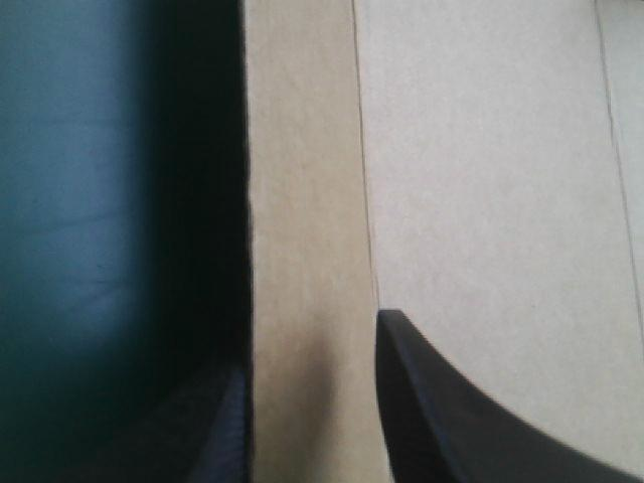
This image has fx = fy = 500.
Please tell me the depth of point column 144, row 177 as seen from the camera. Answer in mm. 145 millimetres
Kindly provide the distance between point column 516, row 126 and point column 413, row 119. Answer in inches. 2.5 inches
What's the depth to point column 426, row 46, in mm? 213 millimetres
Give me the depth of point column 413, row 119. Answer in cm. 20.5 centimetres
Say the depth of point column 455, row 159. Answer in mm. 214 millimetres
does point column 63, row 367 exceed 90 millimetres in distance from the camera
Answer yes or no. yes
